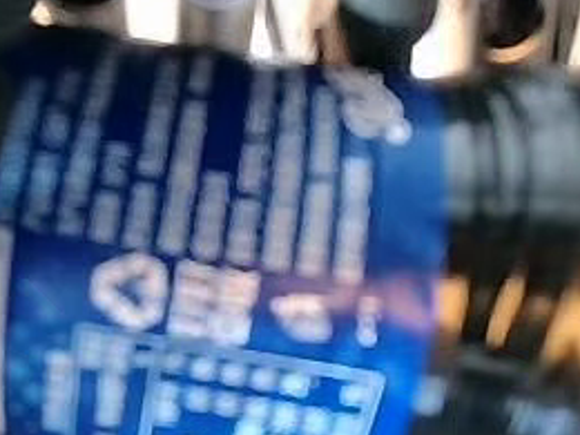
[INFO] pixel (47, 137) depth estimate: 79 millimetres
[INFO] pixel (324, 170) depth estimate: 86 millimetres
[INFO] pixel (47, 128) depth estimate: 80 millimetres
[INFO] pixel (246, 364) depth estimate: 79 millimetres
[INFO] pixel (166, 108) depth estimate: 85 millimetres
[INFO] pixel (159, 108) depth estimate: 85 millimetres
